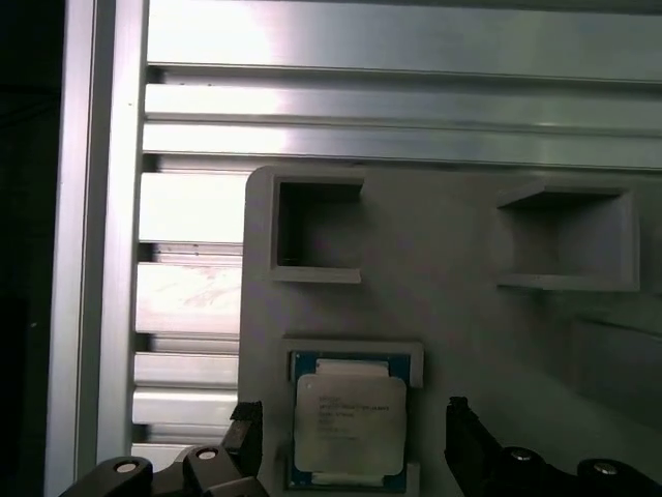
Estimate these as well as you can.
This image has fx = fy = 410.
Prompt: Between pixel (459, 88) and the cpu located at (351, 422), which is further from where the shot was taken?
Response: pixel (459, 88)

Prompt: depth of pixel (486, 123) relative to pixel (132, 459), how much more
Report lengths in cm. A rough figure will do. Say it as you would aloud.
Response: eight centimetres

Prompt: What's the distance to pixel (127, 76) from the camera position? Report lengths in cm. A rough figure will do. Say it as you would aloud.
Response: eighteen centimetres

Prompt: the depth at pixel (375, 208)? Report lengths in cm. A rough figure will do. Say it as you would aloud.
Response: eighteen centimetres

